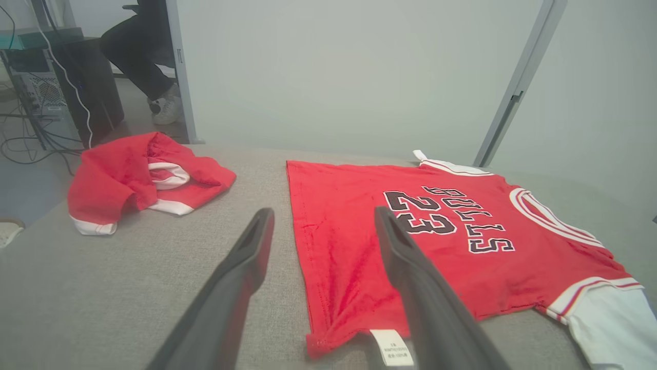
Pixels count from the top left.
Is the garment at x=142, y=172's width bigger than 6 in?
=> No
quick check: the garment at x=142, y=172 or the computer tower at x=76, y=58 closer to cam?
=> The garment
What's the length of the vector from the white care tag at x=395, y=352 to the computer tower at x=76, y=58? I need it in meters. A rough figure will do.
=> Roughly 1.73 m
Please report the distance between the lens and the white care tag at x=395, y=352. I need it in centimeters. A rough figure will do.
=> Roughly 19 cm
